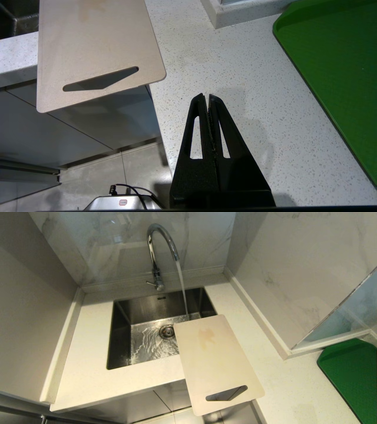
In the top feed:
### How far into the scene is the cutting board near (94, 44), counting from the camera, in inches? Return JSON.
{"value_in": 16.0}

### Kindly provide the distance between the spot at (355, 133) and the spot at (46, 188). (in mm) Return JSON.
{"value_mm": 1342}

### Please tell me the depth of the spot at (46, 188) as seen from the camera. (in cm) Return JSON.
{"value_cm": 103.4}

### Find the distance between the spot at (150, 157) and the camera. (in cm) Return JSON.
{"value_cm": 108.5}

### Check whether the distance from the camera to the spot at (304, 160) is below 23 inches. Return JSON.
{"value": true}

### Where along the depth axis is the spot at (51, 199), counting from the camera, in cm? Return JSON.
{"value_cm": 101.5}

